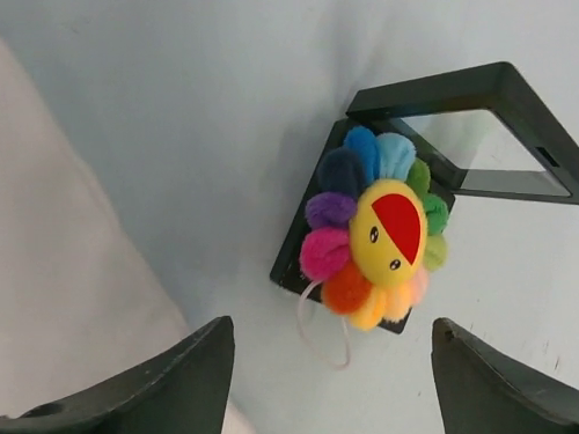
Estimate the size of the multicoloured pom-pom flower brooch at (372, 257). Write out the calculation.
Actual size ≈ 7.2 cm
Endpoints: (364, 330), (387, 133)
Size in pixels = √((387 - 364)² + (330 - 133)²) = 198 px
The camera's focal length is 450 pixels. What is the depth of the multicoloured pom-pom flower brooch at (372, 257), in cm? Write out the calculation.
Distance from the camera = focal length · actual size / size in pixels = 450 · 7.2 / 198 = 16.4 cm
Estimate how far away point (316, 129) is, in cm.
16.7
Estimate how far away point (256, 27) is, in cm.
14.6
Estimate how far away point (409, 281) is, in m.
0.171
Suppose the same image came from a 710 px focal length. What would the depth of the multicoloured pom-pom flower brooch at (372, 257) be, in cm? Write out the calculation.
Distance from the camera = focal length · actual size / size in pixels = 710 · 7.2 / 198 = 25.8 cm
